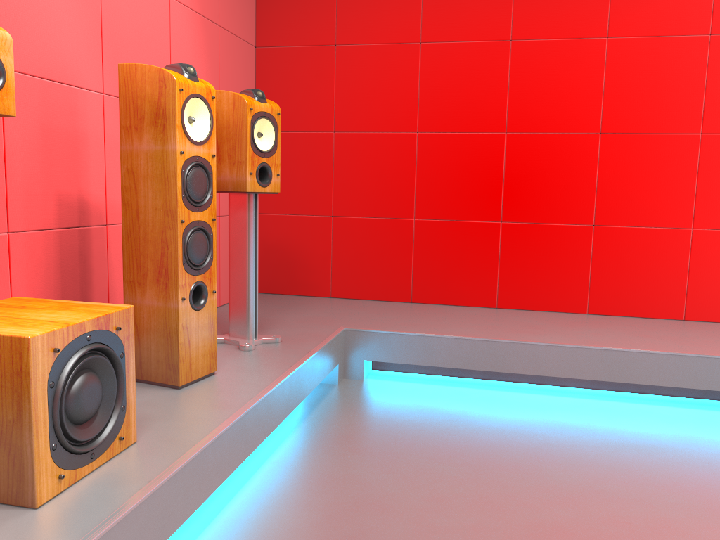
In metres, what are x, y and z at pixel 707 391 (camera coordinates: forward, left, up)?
(2.86, -1.59, -0.56)

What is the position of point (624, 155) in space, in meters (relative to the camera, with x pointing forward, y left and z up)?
(3.37, -1.43, 0.62)

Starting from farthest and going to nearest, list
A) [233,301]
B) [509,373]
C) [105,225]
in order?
[509,373], [233,301], [105,225]

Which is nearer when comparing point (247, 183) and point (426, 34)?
point (247, 183)

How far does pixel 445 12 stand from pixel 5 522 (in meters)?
3.21

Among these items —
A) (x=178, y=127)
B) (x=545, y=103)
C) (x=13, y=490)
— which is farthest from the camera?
(x=545, y=103)

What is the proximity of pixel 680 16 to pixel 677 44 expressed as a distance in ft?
0.46

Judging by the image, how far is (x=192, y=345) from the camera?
2.07 metres

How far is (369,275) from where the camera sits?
148 inches

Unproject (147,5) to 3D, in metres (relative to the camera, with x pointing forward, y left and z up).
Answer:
(2.63, 0.90, 1.11)

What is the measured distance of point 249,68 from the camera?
3.69m

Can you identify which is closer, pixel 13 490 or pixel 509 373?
pixel 13 490

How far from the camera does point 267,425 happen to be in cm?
204

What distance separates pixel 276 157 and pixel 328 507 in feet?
4.67

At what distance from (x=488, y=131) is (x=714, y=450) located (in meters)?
1.98

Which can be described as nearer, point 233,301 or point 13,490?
point 13,490

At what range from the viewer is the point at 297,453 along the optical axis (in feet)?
7.09

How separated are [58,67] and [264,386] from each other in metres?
1.29

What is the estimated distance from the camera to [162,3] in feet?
8.98

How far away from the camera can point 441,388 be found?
292 centimetres

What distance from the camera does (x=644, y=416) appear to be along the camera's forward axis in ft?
8.58

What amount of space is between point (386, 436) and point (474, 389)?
735 millimetres

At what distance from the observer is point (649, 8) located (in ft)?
10.7
